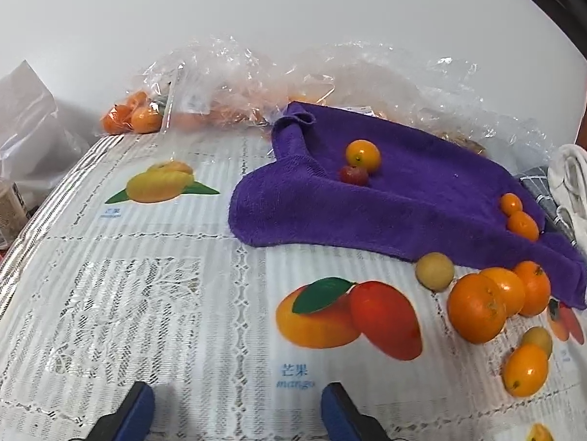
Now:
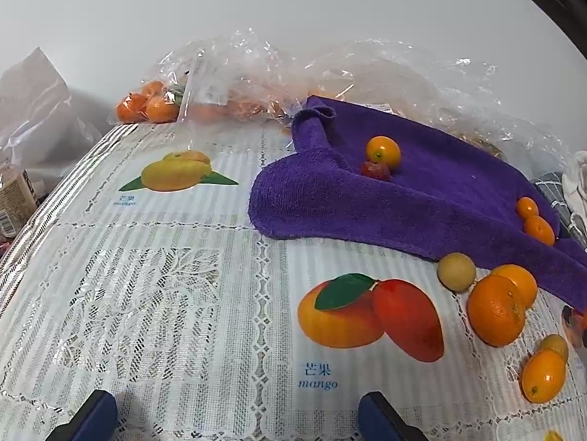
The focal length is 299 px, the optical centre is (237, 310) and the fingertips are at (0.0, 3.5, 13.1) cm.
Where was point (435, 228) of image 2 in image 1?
[412, 229]
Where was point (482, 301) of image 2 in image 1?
[461, 299]
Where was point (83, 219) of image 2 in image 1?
[71, 232]
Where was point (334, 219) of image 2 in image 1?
[310, 224]
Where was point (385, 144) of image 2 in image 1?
[365, 147]
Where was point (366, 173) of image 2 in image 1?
[344, 178]
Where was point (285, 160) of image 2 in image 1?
[262, 169]
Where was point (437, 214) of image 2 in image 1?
[413, 216]
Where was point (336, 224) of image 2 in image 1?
[313, 230]
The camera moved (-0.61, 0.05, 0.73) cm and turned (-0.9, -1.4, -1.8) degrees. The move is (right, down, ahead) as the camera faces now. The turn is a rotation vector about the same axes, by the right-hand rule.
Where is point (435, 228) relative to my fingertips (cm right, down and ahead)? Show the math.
In image 1: (412, 229)
Lens distortion: too large to triangulate
Depth by eye: about 14.8 cm
Right of the camera: about 12.0 cm
Down from the camera: about -5.0 cm
From the fingertips = (right, down, depth) - fingertips = (12.0, -5.0, 14.8) - (0.0, 3.5, 13.1) = (12.0, -8.5, 1.7) cm
Between the fingers? no
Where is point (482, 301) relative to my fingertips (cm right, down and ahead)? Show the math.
In image 1: (461, 299)
Lens distortion: too large to triangulate
Depth by eye: about 12.2 cm
Right of the camera: about 13.4 cm
Down from the camera: about -0.5 cm
From the fingertips = (right, down, depth) - fingertips = (13.4, -0.5, 12.2) - (0.0, 3.5, 13.1) = (13.4, -4.0, -0.9) cm
Between the fingers? no
